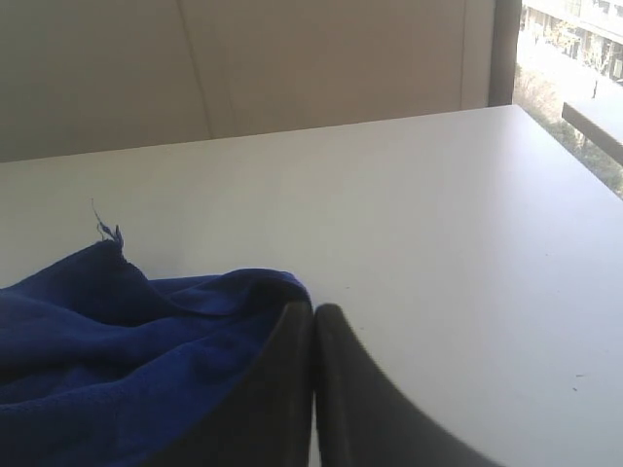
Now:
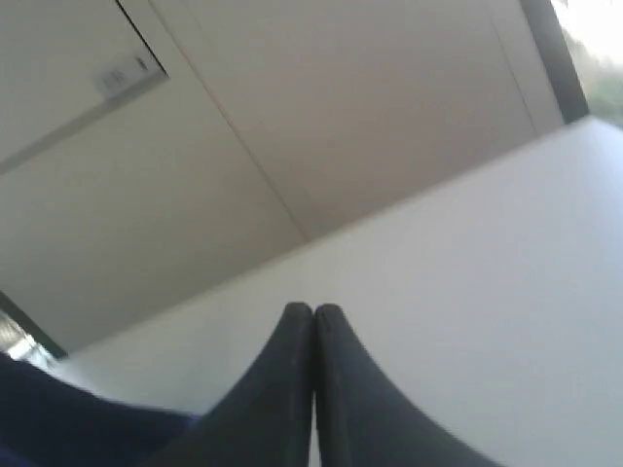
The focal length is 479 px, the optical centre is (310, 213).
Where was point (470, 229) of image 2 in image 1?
[374, 158]
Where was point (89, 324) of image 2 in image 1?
out of view
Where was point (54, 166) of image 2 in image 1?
out of view
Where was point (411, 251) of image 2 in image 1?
[312, 161]
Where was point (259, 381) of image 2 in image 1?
on the gripper
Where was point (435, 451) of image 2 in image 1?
on the gripper
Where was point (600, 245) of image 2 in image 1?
[479, 202]
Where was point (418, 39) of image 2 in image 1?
out of view
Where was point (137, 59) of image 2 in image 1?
out of view
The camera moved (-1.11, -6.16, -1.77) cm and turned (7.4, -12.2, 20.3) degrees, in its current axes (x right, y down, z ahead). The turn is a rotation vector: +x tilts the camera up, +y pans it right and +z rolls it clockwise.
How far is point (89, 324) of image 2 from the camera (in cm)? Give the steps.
Match in image 1: out of view, so can't triangulate
Estimated depth ≈ 108.5 cm
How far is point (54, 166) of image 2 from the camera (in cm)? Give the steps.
Match in image 1: out of view, so can't triangulate
Estimated depth ≈ 94.1 cm
